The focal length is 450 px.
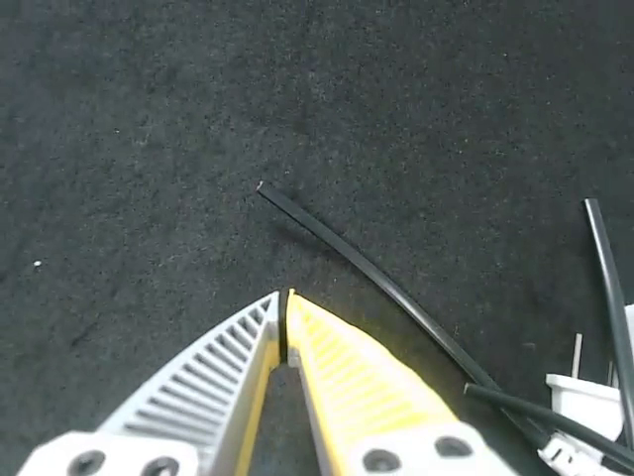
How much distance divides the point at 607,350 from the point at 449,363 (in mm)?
57

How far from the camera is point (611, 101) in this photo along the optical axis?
19.9cm

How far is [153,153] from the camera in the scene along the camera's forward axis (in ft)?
0.625

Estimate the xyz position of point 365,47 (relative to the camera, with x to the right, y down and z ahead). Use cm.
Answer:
(2.7, -8.6, 21.1)

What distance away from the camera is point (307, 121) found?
0.641 feet

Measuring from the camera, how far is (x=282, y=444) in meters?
0.150

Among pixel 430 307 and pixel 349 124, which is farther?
pixel 349 124

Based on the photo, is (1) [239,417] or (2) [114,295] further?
(2) [114,295]

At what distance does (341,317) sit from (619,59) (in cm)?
17.8

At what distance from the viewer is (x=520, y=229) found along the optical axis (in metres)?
0.177

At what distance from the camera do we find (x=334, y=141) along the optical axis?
19.2cm

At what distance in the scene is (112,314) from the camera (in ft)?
0.544

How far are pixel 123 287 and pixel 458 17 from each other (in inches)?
7.63

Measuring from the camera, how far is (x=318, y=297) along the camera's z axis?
0.549 ft

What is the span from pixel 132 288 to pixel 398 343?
0.329ft

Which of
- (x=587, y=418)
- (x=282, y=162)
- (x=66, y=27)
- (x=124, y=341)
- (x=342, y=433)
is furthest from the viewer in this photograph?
(x=66, y=27)

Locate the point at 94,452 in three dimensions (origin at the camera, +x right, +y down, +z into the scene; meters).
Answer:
(-0.033, 0.034, 0.070)

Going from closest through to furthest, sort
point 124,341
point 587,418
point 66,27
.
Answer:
point 587,418 → point 124,341 → point 66,27

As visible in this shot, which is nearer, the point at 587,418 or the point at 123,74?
the point at 587,418

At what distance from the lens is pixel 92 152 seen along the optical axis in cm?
19.1

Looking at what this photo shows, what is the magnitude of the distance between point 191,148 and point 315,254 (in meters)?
0.070

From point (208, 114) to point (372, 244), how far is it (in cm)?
9.1

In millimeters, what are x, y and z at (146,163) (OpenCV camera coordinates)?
(-67, -29, 189)
